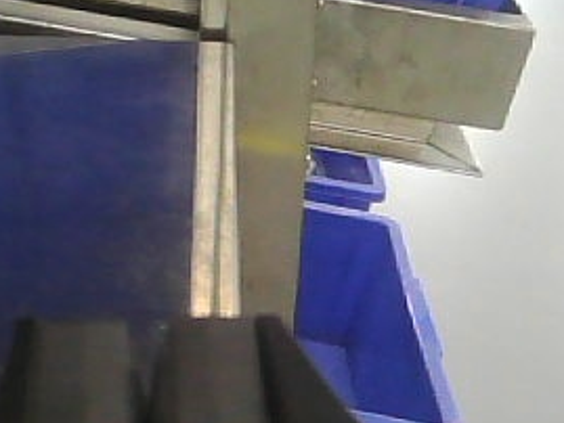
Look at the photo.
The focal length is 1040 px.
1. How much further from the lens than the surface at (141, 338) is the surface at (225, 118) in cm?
16.6
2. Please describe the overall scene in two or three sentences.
The view shows a metal frame with an upright post, with a dark blue flat surface to its left and blue plastic bins to its right. A metal ledge extends from the post toward the upper right, and a plain pale grey surface fills the right side. Dark, blurry gripper parts are visible along the bottom edge.
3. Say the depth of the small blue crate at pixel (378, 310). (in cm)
136.9
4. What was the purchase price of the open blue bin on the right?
The price of the blue bin cannot be determined from the photo.
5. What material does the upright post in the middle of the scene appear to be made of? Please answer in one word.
Metal
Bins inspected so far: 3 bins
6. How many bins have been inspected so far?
So far, 3 bins have been inspected.
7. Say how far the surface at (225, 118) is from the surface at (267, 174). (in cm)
8.2
